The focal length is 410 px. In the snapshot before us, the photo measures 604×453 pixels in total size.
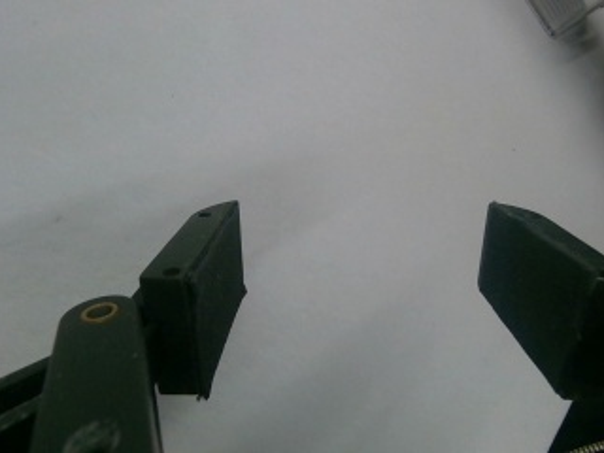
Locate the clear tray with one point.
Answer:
[569, 10]

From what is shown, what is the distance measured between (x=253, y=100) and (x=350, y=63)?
60 mm

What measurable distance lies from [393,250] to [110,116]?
0.388 feet

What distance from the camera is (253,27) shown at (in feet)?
0.58

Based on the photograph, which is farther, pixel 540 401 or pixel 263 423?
pixel 540 401

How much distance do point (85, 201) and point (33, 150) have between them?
0.02 m

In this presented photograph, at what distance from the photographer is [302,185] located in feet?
0.54

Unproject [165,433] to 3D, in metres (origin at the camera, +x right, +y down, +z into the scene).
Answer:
(-0.039, 0.059, 0.118)

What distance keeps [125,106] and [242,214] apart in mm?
53

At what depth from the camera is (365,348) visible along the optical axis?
15.4cm

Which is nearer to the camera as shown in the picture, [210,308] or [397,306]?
[210,308]

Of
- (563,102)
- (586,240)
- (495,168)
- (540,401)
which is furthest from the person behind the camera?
(563,102)

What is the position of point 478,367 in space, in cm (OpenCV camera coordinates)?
(7.8, 6.2, 17.7)

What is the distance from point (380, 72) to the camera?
8.02 inches

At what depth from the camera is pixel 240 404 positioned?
0.423 ft

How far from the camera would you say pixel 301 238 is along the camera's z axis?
0.512 feet

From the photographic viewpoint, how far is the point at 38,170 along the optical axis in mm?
123

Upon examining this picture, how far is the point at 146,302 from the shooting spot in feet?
0.24
